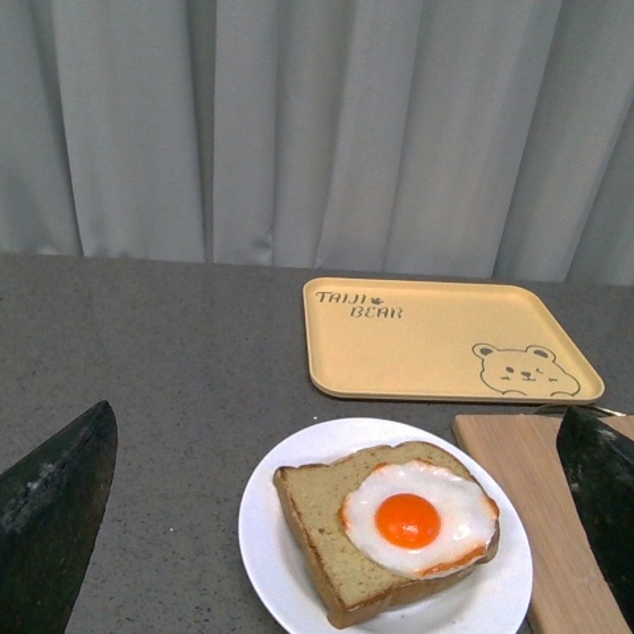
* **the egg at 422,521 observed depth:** 32.8 centimeters
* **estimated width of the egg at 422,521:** 8.8 centimeters
